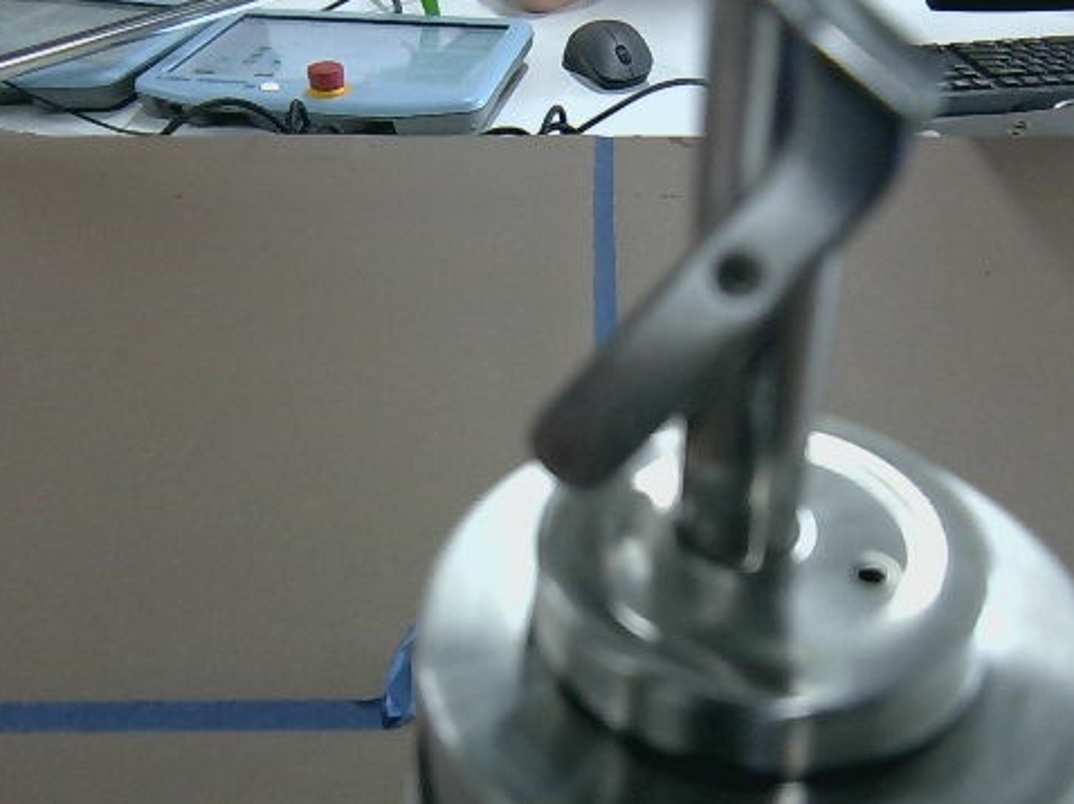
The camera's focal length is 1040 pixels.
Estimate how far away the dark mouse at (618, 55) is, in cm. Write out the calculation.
True span ≈ 7.9 cm
Opposite edges: (565, 55), (650, 55)
Span in pixels = 650 - 565 = 85 px
Distance from the camera = focal length * true span / span in pixels = 1040 * 7.9 / 85 = 96.7 cm
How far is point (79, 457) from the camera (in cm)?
36.7
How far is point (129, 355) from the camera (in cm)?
41.6
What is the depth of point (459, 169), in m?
0.556
